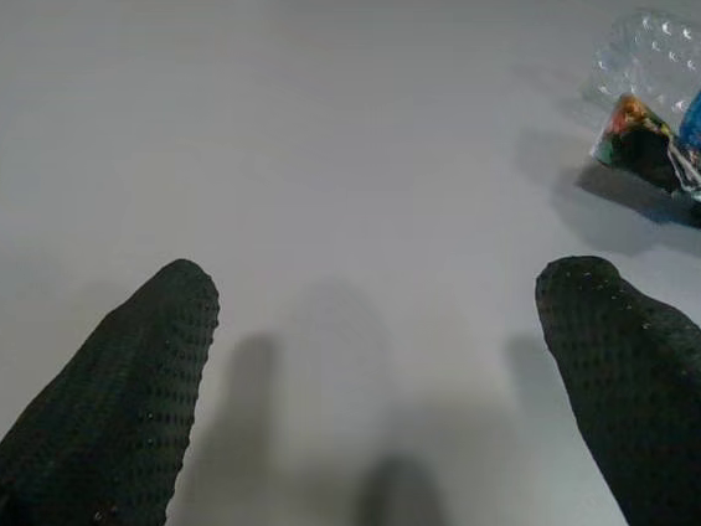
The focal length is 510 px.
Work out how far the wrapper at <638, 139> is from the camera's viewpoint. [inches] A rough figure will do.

9 in

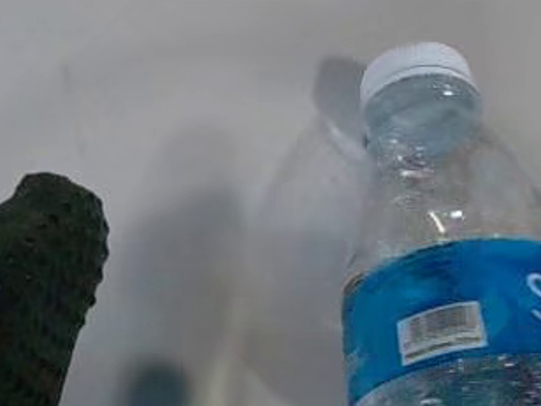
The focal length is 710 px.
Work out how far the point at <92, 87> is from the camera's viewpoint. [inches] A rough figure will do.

7 in

